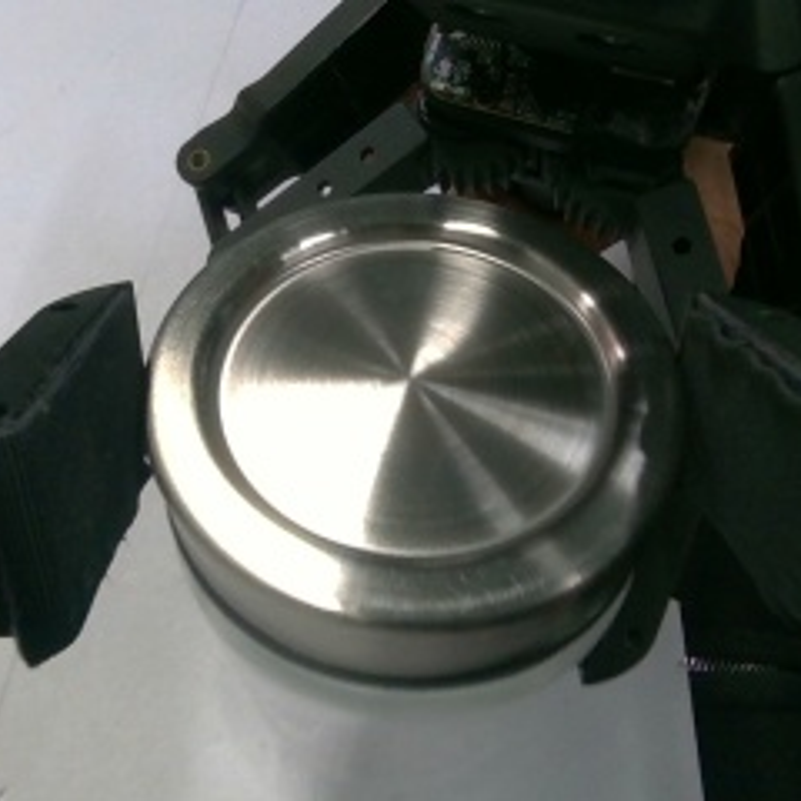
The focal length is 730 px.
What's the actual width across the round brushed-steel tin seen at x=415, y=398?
Maybe 2.7 inches.
